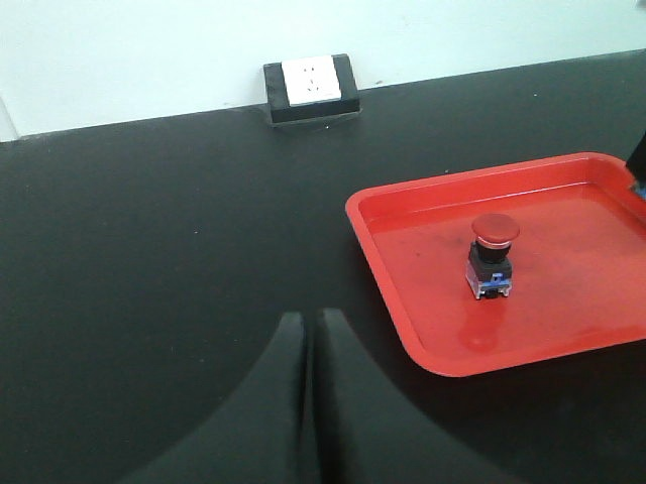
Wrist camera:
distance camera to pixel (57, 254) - 22.4 inches
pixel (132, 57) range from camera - 31.3 inches
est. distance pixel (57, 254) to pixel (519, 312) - 19.3 inches
